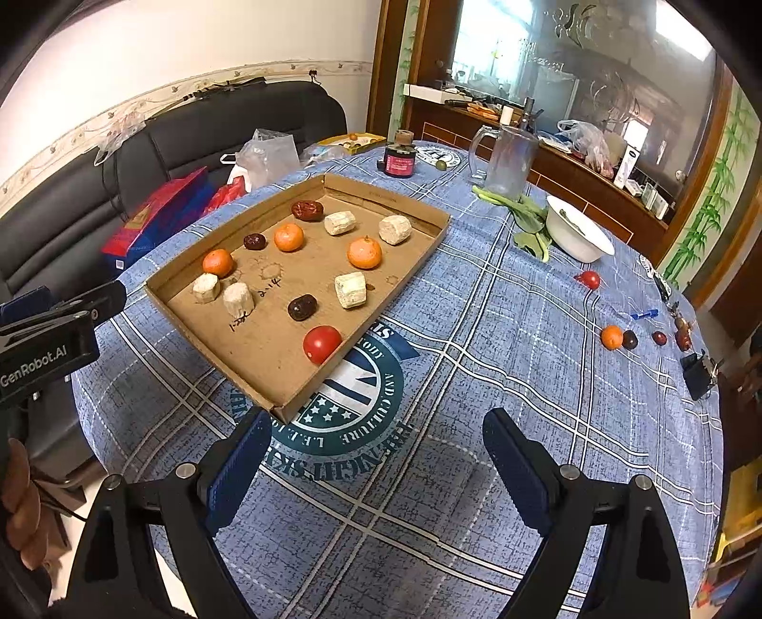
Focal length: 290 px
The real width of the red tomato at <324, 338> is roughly 30 mm.
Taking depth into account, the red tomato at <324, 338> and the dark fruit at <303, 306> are 46 mm apart.
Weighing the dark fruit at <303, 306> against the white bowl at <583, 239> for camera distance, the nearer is the dark fruit.
